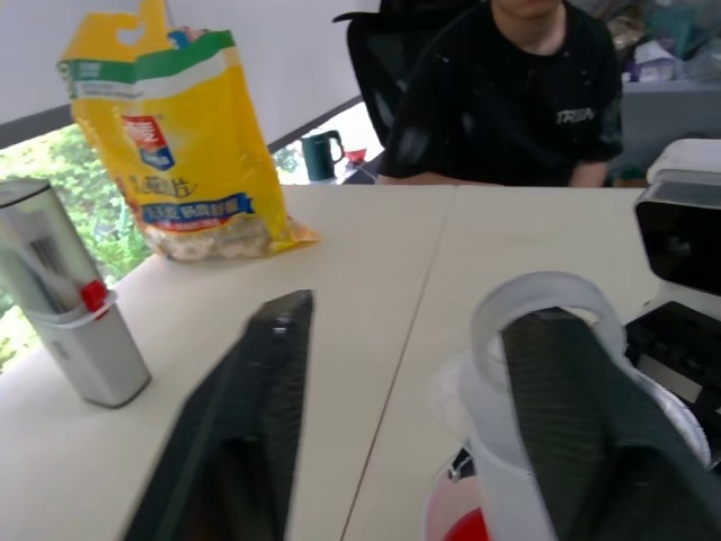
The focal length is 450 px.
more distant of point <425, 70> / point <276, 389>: Point <425, 70>.
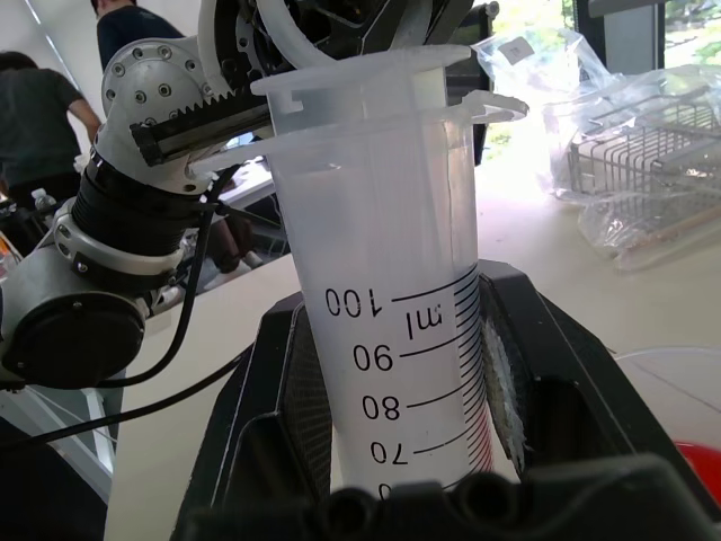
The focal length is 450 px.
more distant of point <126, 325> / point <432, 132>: Point <126, 325>.
